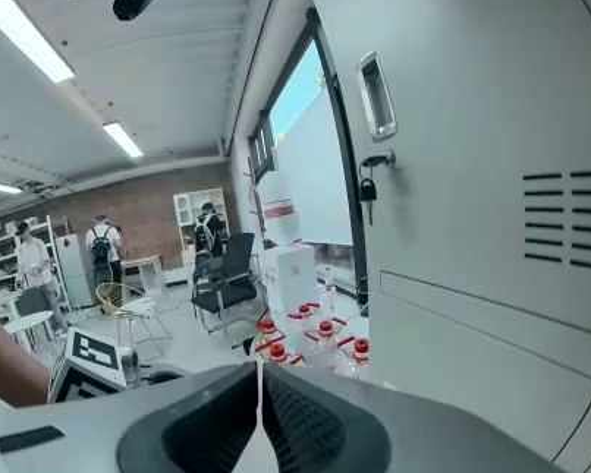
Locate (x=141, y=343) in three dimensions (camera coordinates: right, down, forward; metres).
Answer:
(-1.686, 1.195, 1.933)

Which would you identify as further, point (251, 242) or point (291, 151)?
point (291, 151)

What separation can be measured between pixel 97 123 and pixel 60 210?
3.11m

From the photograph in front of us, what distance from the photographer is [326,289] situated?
177.7 centimetres

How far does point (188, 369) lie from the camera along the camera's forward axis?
1524mm

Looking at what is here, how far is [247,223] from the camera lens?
4256mm

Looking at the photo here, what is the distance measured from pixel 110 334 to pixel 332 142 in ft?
11.14

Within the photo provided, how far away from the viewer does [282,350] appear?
908 millimetres

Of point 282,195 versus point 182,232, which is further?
point 182,232

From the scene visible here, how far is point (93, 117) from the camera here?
1978 millimetres

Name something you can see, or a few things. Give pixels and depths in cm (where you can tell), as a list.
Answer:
- closed locker door (492, 167)
- handle (376, 95): 25.6 cm

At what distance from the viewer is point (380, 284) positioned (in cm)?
31.6

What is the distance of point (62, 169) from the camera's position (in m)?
2.97

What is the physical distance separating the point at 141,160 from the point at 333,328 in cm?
494.4

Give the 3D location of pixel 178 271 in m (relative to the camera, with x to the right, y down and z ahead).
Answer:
(-2.583, 0.769, 4.425)

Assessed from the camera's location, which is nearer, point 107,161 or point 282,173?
point 282,173

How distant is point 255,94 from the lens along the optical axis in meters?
2.53

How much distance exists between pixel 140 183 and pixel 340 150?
450.9 centimetres
